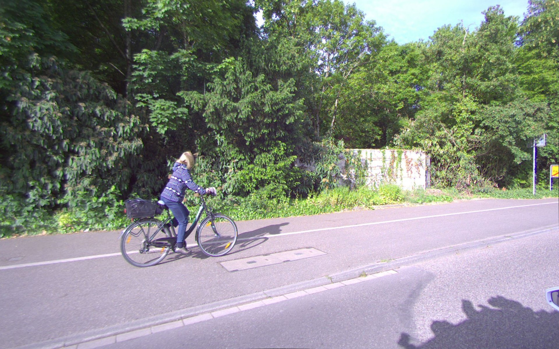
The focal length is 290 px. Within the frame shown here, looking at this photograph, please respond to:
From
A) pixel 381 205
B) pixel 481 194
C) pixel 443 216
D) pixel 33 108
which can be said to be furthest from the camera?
pixel 481 194

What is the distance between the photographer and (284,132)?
28.4 feet

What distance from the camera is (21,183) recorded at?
6.67m

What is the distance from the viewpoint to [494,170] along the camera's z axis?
17.9m

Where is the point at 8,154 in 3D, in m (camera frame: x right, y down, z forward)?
(-6.82, -0.53, 7.15)

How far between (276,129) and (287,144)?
1583 millimetres

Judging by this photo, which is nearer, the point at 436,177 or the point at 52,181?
the point at 52,181

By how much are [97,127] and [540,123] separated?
21.7 meters

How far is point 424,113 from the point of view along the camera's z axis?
20.4 meters

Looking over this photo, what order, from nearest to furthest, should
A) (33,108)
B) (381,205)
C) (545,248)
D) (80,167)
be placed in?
(545,248)
(33,108)
(80,167)
(381,205)

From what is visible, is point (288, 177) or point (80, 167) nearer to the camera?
point (80, 167)

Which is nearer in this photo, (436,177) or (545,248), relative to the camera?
(545,248)

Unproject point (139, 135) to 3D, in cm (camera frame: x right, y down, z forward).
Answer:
(-466, -128, 937)

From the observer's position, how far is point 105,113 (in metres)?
7.12

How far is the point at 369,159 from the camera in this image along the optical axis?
1807 cm

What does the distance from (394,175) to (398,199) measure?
299 inches

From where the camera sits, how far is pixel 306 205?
9.15m

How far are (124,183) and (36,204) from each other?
6.14ft

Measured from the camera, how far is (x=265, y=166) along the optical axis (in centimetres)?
888

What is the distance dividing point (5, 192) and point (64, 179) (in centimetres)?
127

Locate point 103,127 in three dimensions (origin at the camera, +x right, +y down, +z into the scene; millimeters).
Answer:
(-4528, -1204, 7271)

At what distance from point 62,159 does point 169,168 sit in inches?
175

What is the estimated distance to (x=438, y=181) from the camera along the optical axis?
19203 millimetres
